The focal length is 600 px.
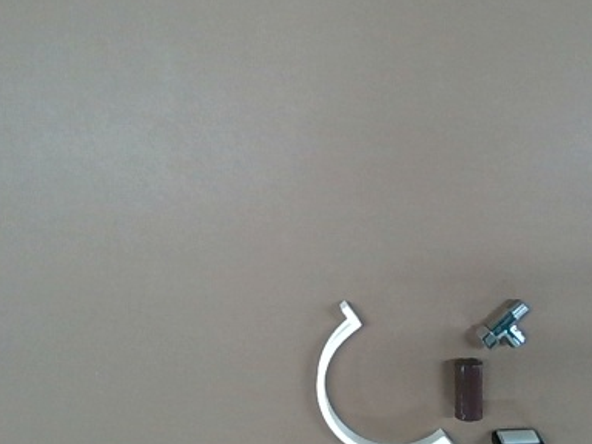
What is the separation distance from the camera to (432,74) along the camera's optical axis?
23.69 inches

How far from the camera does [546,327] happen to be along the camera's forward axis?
1.983 ft

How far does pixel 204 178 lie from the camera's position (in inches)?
24.47

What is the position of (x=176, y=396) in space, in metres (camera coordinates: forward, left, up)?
(0.634, 0.125, -0.184)

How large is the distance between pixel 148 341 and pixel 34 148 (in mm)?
221

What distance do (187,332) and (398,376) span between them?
22.6cm

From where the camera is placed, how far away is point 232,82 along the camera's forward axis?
0.616m

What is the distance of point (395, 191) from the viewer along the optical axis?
609mm

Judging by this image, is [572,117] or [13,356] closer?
[572,117]

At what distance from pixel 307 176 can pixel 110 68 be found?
0.715ft

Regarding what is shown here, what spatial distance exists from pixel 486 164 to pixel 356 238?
0.503 ft

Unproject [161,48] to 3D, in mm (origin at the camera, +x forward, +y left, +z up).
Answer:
(618, 129, 168)

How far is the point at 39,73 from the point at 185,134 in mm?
151

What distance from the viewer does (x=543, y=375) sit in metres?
0.606

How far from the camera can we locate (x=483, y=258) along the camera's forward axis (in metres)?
0.606

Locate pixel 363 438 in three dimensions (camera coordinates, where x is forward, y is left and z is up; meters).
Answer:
(0.616, -0.071, -0.230)

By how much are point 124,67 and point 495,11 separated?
37.2 centimetres

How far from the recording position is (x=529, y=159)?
23.57 inches

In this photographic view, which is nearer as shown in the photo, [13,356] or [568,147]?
[568,147]

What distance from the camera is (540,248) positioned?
1.974ft
